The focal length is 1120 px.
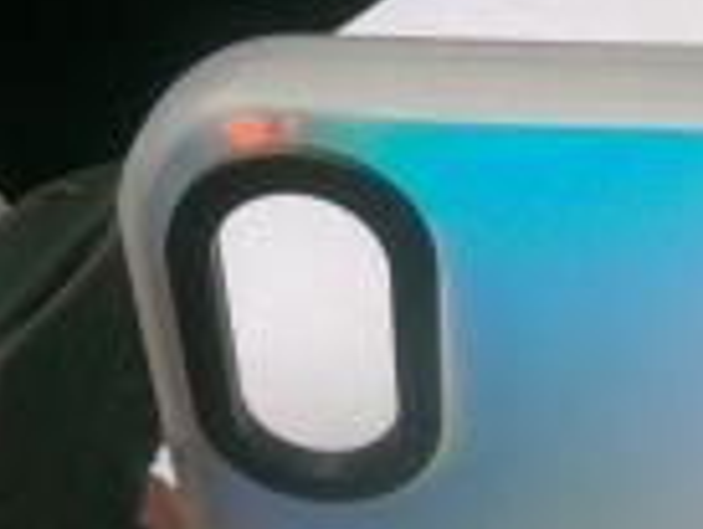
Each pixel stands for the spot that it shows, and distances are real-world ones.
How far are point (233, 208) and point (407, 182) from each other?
0.012 meters

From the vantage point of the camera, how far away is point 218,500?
3.39 inches

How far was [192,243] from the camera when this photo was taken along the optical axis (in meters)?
0.076

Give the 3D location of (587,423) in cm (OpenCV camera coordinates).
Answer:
(1.7, 1.1, 7.8)

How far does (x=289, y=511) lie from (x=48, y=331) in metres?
0.023

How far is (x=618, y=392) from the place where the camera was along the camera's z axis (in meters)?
0.077

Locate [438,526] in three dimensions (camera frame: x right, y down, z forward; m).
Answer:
(0.007, 0.019, 0.085)

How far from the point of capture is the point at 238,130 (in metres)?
0.071

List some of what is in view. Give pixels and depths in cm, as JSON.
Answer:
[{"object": "case", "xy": [643, 449], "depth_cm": 7.9}]

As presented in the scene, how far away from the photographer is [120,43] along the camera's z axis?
1074 mm

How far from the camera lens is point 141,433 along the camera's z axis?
91 millimetres

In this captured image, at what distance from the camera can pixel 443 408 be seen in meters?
0.079

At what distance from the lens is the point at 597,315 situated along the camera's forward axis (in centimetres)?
7.4
